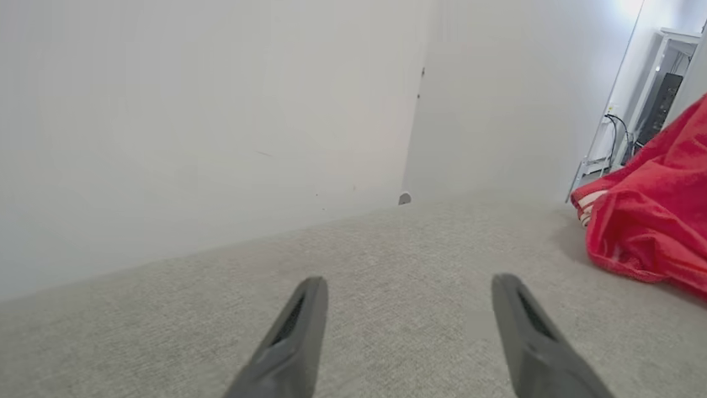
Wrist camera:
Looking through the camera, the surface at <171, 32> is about 39 centimetres away.
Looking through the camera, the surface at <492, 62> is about 77 centimetres away.
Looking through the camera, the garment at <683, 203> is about 35 centimetres away.
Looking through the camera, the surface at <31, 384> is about 18 centimetres away.
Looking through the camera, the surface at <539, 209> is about 44 centimetres away.
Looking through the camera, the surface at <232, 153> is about 47 centimetres away.
